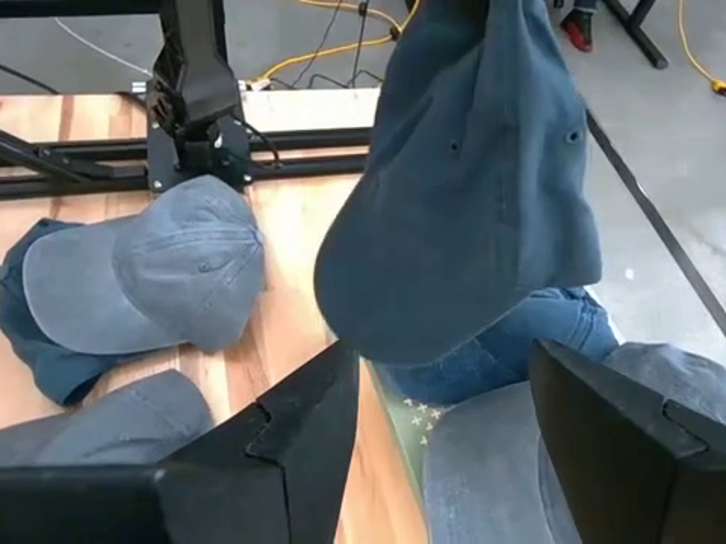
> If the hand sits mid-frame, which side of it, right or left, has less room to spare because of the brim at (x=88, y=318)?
Left.
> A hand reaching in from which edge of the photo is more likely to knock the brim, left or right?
Left.
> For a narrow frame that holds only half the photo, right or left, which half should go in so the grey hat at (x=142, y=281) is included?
Left.
